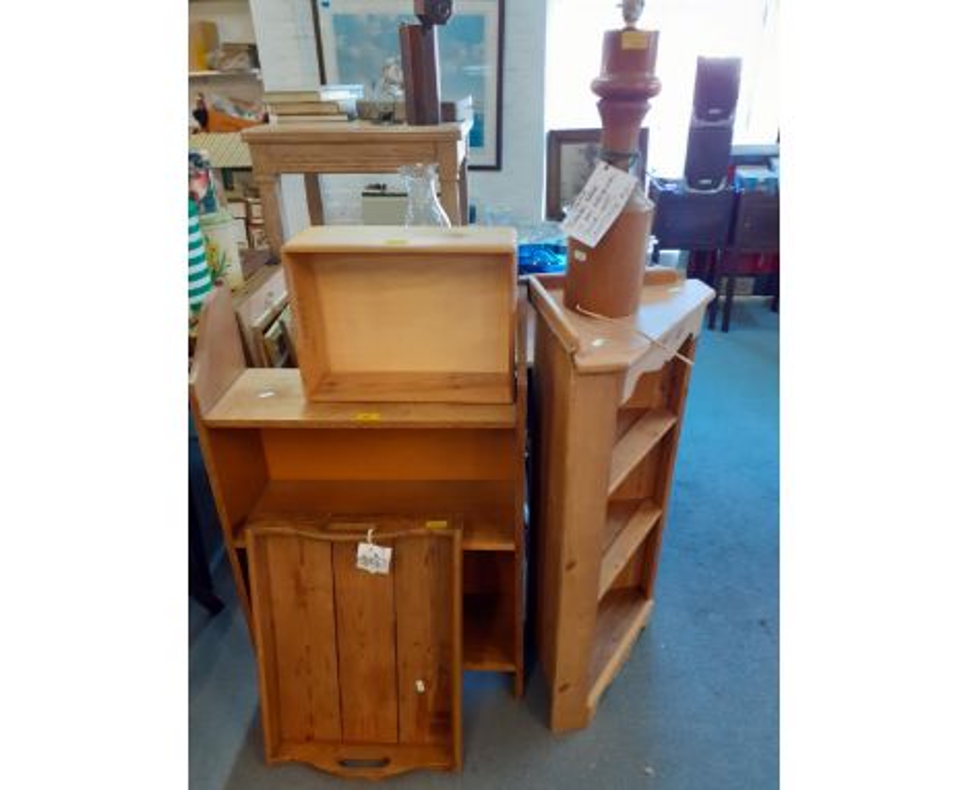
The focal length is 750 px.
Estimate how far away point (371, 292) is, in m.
1.434
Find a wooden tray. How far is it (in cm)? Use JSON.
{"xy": [358, 644], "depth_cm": 156.1}
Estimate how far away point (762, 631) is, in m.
1.887
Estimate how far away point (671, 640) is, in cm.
186.6
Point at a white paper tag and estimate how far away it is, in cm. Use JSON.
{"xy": [598, 203], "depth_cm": 121.9}
